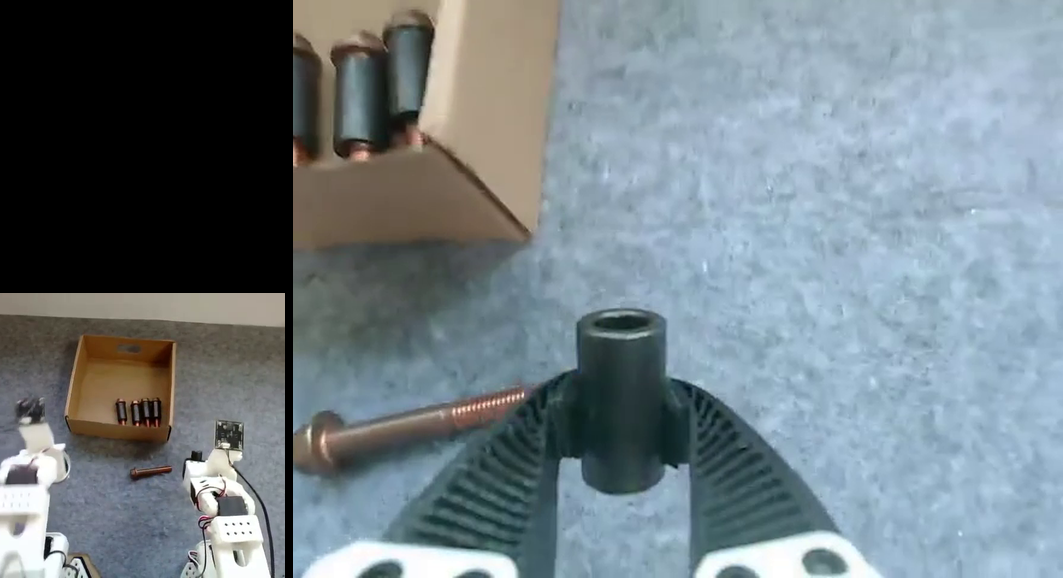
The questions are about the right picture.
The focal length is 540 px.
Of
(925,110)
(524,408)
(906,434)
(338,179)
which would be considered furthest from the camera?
(925,110)

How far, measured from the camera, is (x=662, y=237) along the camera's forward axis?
7.09 inches

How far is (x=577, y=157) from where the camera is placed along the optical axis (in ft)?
0.626

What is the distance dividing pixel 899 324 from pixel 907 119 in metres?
0.070

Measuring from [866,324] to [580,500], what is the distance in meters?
0.100

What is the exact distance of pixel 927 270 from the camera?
17.1 centimetres

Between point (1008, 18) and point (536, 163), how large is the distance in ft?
0.557

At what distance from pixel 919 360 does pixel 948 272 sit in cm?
2.9

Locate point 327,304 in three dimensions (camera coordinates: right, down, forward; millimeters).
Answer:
(-116, 8, 185)

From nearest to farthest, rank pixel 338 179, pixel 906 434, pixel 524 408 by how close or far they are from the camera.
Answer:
pixel 524 408
pixel 338 179
pixel 906 434

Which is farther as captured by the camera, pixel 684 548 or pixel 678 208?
pixel 678 208

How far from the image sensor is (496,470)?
0.092m

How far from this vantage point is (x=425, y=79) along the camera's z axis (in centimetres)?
18.3

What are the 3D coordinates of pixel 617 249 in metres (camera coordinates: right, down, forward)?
(-0.018, -0.010, 0.180)

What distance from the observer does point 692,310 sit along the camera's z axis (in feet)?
0.568

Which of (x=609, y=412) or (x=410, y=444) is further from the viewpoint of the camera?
(x=410, y=444)

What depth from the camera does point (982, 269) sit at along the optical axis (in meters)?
0.169

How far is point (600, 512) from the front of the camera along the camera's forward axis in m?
0.160

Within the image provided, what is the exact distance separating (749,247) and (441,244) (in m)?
0.104

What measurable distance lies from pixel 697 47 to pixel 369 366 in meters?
0.156

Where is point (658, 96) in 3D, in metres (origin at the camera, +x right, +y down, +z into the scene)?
(-0.005, -0.066, 0.194)

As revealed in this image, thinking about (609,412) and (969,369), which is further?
(969,369)

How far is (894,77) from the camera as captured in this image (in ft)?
0.616
